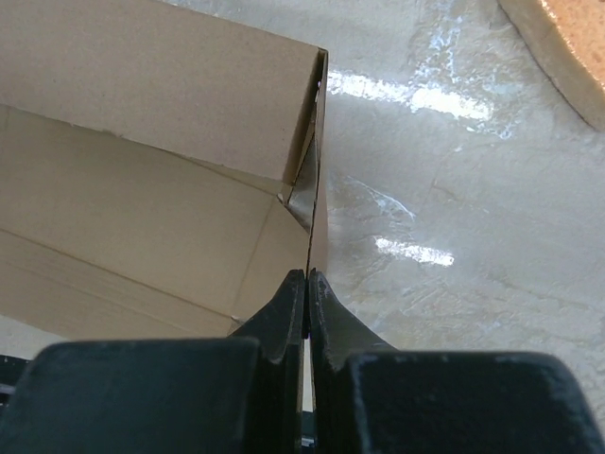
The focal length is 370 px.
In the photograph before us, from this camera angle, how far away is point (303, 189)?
0.744 ft

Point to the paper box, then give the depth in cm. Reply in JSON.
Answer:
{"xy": [142, 84], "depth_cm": 13.2}

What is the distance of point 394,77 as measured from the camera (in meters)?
0.210

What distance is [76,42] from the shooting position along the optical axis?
0.431 feet

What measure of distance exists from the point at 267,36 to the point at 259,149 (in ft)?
0.127

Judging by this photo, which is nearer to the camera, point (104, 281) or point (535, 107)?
point (535, 107)

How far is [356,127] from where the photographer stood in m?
0.218

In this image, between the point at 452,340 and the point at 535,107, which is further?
the point at 452,340

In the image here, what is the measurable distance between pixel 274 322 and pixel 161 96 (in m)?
0.093

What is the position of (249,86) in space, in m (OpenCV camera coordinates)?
(-0.022, -0.052, 0.131)

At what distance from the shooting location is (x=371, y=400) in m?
0.031

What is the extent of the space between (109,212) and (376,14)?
7.84 inches

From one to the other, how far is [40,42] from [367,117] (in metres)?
0.155

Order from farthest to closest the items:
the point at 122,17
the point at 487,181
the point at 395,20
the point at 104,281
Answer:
the point at 104,281, the point at 487,181, the point at 395,20, the point at 122,17

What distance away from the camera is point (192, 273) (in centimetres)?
24.3

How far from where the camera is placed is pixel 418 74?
208 millimetres

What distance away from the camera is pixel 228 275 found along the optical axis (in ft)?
0.798

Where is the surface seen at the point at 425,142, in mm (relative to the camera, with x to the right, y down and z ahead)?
(68, -53, 218)
